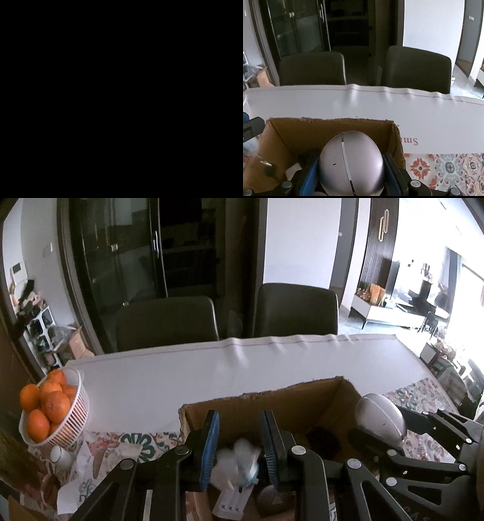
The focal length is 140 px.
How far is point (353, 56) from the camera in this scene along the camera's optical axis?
267.6 cm

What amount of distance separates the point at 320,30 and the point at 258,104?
3.503 ft

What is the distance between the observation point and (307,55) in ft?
2.010

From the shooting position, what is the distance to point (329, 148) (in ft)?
0.328

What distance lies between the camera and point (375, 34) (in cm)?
142.5

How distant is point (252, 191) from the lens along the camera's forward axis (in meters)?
0.050

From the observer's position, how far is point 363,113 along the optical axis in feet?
1.484

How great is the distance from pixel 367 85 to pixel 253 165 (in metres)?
1.729

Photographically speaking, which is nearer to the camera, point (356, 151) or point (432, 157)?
point (356, 151)

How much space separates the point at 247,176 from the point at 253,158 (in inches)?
1.31

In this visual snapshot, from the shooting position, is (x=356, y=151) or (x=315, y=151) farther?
(x=315, y=151)

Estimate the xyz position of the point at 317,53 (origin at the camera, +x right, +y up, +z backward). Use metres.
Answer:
(-0.207, 0.213, -0.612)

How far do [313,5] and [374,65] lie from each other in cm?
96.9

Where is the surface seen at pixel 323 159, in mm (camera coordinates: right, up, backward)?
(-30, -45, -95)

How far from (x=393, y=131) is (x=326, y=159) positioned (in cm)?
14.1

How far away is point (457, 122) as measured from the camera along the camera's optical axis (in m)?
0.419

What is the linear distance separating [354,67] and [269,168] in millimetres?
2213

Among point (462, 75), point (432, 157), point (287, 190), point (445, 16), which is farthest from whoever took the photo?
point (462, 75)

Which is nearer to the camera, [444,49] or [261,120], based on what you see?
[261,120]

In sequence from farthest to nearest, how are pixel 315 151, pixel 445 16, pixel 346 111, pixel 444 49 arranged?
pixel 444 49, pixel 445 16, pixel 346 111, pixel 315 151

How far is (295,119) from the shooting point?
22.1 centimetres

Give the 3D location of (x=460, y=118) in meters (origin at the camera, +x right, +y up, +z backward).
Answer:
(0.361, -0.060, -0.432)

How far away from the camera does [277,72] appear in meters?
1.607
